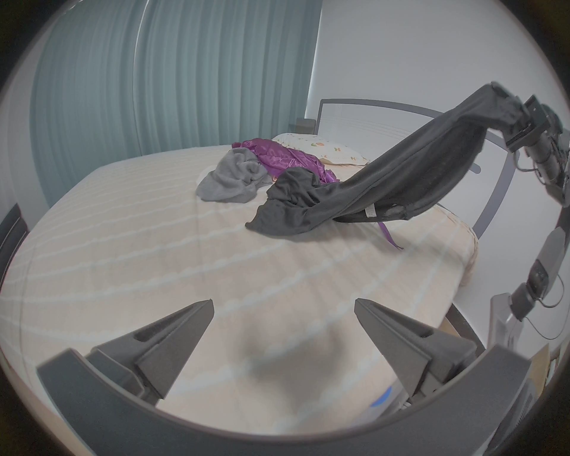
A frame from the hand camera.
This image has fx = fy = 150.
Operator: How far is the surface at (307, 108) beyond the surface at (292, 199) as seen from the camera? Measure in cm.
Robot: 101
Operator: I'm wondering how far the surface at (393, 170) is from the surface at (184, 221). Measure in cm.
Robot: 40
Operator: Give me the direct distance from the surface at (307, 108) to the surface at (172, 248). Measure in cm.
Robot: 182
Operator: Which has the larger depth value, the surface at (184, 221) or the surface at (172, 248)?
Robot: surface at (184, 221)
